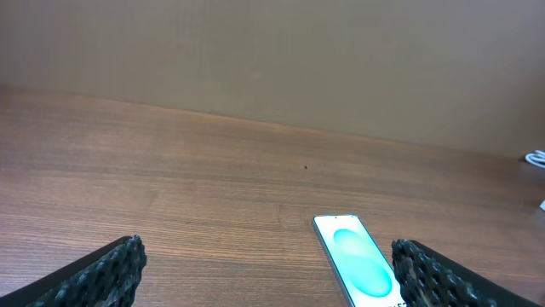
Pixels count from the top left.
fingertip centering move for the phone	right 0.101 m; down 0.178 m
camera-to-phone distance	0.303 m
